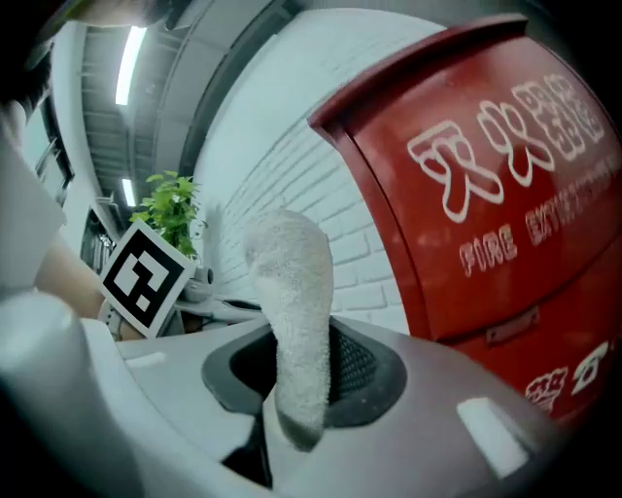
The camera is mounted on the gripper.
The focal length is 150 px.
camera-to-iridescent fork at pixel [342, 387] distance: not in view
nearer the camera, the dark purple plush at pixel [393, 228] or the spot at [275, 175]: not found
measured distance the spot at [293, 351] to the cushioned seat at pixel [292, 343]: not in view
